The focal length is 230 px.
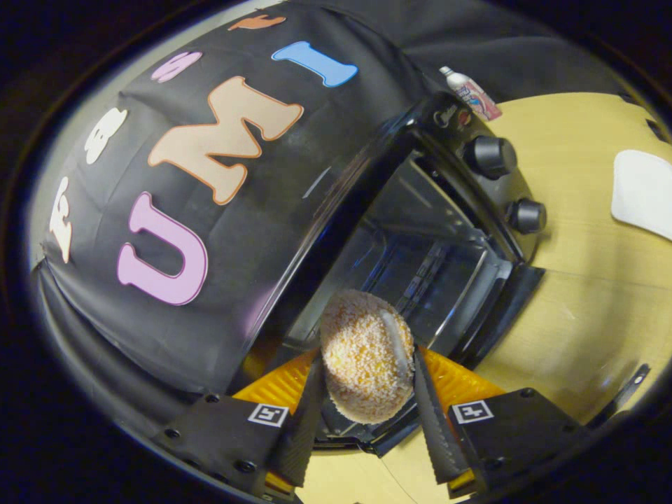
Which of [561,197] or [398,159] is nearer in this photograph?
[398,159]

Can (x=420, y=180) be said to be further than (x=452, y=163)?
Yes

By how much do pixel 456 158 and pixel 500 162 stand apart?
31 millimetres

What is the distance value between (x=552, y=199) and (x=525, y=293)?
149 mm

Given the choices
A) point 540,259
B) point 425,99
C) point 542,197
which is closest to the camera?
point 425,99

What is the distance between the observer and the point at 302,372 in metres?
0.105

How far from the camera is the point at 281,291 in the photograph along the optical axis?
0.102 m

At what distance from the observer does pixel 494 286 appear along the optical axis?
16.5 centimetres

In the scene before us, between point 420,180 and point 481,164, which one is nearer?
point 481,164

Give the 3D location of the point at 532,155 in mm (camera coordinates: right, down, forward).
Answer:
(292, -182, 224)

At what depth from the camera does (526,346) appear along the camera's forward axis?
12.7 cm

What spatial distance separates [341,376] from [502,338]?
15.2 centimetres

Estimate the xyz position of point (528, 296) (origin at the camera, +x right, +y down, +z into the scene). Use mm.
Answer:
(169, 45, 148)

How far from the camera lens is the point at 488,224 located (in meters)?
0.142

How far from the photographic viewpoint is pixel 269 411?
6.2 cm

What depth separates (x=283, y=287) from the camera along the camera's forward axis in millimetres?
102

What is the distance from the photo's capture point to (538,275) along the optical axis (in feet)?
0.464

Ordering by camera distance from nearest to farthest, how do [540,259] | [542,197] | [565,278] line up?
[565,278] → [540,259] → [542,197]

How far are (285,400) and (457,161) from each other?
17.1 cm

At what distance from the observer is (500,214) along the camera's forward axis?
135 millimetres

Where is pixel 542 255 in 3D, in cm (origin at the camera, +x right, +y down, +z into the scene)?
(20.4, 0.1, 16.1)

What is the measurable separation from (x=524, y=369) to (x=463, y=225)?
0.506ft

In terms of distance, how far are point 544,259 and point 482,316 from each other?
99 millimetres
